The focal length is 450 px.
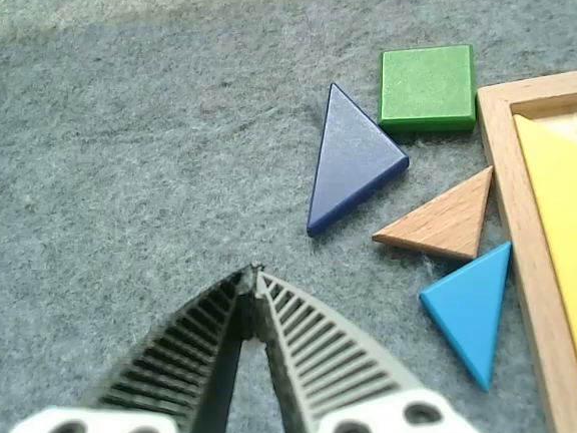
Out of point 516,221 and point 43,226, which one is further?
point 43,226

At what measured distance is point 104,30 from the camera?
242 millimetres

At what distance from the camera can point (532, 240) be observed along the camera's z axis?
0.144m

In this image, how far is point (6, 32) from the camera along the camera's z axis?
263 millimetres

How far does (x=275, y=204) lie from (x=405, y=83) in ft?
0.224

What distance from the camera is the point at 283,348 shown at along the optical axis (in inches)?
3.75

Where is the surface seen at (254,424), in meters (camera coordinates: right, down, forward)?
(-0.011, 0.070, 0.153)

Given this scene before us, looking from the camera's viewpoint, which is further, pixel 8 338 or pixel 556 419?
pixel 8 338

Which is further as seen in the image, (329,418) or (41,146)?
(41,146)

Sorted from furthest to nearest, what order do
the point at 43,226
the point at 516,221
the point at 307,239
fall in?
the point at 43,226 → the point at 307,239 → the point at 516,221

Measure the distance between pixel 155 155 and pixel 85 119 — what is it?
0.049 metres

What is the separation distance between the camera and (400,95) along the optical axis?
17.3cm

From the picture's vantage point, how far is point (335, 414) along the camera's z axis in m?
0.074

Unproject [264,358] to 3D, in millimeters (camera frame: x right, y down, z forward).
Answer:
(-8, 50, 159)

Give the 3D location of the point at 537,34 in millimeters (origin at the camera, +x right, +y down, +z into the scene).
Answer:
(98, -71, 179)

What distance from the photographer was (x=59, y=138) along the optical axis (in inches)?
8.78

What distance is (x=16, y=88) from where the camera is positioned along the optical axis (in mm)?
244

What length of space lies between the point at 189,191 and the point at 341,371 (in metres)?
0.125

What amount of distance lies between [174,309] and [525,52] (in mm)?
169

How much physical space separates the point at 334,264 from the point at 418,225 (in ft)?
0.108

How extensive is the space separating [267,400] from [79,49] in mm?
205

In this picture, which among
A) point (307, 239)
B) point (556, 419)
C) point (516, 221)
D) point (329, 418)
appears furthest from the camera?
point (307, 239)

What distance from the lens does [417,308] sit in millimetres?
154
